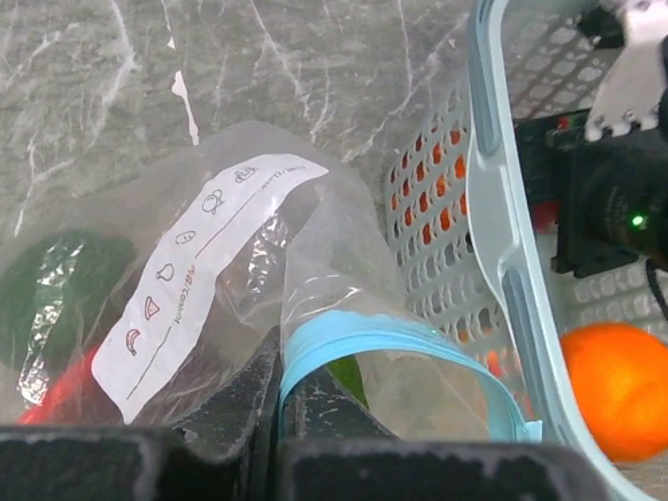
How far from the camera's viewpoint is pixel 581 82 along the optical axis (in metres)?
0.356

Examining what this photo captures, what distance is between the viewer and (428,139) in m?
0.356

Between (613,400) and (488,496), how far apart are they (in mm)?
293

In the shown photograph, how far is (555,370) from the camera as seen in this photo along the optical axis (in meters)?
0.218

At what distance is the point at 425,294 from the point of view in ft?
1.116

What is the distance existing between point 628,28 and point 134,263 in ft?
1.001

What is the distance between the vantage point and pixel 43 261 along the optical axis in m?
0.312

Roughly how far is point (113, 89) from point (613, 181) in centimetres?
32.7

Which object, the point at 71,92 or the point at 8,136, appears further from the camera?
the point at 71,92

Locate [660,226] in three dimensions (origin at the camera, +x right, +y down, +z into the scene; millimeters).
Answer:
(161, -12, 265)

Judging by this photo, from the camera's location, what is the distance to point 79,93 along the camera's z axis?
14.19 inches

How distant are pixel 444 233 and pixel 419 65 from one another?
0.731 feet

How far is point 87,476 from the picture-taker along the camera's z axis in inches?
1.32

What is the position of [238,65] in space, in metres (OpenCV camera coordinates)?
(-0.075, -0.144, 0.413)

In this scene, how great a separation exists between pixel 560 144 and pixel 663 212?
2.58 inches

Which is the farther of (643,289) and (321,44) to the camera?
(321,44)

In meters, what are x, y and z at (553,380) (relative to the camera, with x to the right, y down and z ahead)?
(0.090, 0.054, 0.217)

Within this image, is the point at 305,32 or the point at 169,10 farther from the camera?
the point at 305,32

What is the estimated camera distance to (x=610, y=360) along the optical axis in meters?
0.291

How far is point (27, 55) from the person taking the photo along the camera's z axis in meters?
0.355

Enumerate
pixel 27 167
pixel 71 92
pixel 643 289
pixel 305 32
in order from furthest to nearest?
pixel 305 32, pixel 643 289, pixel 71 92, pixel 27 167

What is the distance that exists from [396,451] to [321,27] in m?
0.467

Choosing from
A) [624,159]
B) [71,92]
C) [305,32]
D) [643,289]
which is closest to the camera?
[624,159]
